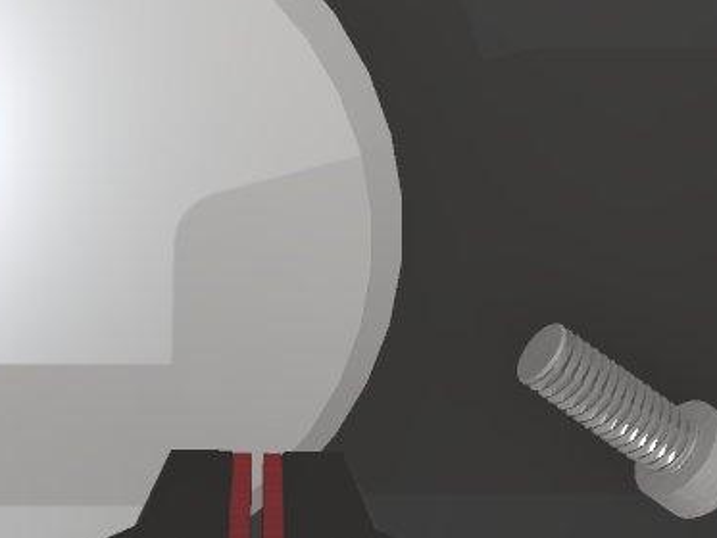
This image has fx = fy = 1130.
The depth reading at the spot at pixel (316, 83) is 11.8 centimetres.
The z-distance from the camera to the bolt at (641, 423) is 15.9 centimetres.
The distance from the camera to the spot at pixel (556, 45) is 15.5 centimetres.
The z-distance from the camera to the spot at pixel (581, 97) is 15.8 centimetres.
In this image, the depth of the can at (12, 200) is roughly 11.8 centimetres.
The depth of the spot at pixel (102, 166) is 11.8 centimetres.
